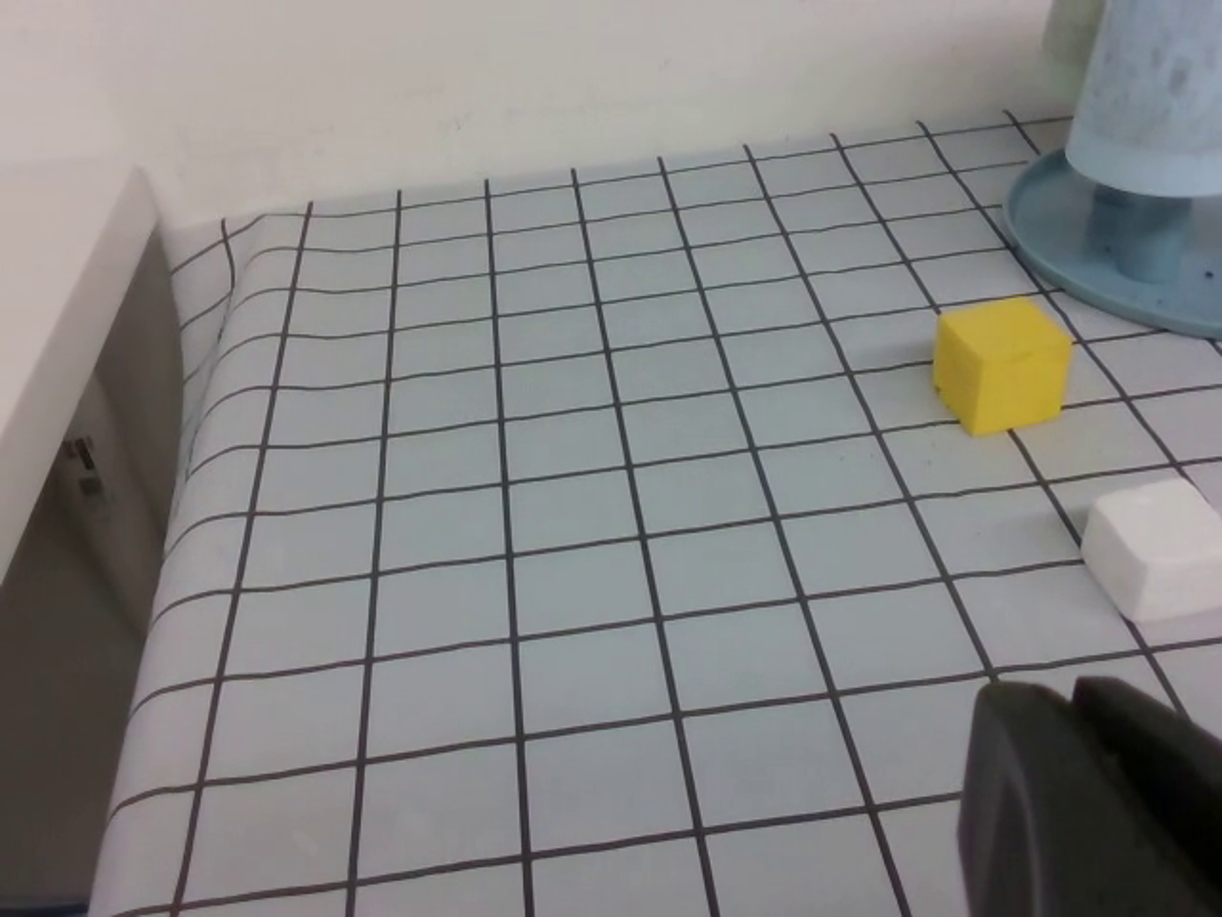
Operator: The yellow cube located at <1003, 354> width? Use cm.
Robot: about 5.7 cm
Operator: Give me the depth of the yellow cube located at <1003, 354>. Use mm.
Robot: about 472 mm
